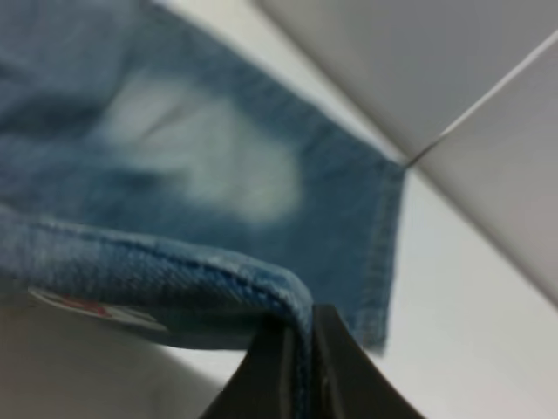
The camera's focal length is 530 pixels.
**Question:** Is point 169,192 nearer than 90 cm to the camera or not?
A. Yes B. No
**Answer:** A

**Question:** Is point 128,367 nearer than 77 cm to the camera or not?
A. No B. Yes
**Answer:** B

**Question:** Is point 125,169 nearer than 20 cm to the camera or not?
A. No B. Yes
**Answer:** A

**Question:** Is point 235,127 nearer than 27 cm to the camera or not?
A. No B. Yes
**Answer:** A

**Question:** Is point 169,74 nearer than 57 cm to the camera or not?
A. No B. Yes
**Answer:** B

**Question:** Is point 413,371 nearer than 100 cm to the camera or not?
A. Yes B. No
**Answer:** A

